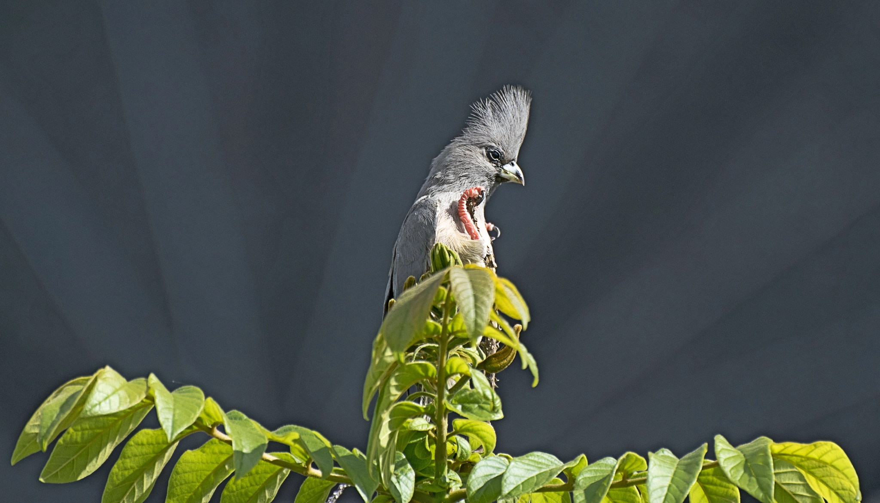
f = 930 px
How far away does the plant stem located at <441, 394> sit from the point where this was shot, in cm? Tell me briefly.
53.2 centimeters.
